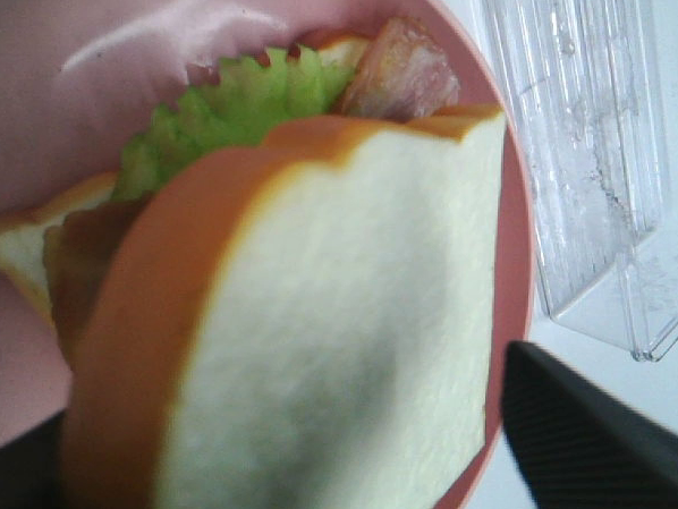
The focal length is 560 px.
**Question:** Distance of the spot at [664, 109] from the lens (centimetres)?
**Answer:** roughly 33.1 centimetres

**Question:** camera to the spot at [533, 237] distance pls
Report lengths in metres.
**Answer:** roughly 0.216 metres

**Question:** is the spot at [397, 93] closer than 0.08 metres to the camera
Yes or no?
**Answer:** no

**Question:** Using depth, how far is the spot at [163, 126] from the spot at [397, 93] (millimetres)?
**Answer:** roughly 71 millimetres

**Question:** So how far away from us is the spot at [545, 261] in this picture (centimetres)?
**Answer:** roughly 27.5 centimetres

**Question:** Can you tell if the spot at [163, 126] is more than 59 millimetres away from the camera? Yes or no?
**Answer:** yes

